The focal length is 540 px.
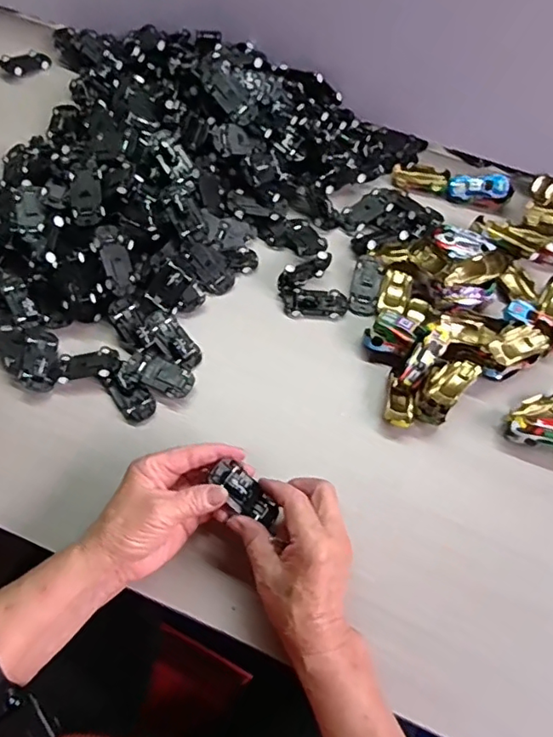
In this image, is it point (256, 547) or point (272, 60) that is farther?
point (272, 60)

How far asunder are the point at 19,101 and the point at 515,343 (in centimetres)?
63.9

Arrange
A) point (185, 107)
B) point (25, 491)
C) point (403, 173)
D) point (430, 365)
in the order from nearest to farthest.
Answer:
point (25, 491) → point (430, 365) → point (185, 107) → point (403, 173)

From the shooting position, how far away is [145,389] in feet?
1.631

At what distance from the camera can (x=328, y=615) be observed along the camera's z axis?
0.370m

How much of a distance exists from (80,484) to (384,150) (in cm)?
50.5

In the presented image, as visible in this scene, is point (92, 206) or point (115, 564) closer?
point (115, 564)

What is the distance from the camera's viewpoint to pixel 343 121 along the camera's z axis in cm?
65.5

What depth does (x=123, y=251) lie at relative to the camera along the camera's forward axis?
1.705 feet

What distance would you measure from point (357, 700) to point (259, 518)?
5.64 inches

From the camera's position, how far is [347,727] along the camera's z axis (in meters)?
0.339

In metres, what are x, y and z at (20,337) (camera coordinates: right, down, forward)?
(-0.245, -0.030, 0.511)

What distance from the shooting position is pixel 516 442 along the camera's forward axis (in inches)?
19.69

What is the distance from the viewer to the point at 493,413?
0.517 metres

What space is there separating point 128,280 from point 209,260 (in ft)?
0.283

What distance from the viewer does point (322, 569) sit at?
1.211 ft

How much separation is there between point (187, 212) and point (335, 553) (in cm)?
36.0

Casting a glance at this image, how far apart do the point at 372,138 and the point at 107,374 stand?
0.426 meters

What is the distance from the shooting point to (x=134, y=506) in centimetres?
38.6

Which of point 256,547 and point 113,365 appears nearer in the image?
point 256,547

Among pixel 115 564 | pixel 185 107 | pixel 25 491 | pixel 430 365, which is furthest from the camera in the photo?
pixel 185 107

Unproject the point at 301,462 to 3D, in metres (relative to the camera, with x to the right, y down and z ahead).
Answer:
(0.023, 0.089, 0.499)

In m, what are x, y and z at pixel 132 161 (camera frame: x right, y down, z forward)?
(-0.140, -0.198, 0.531)
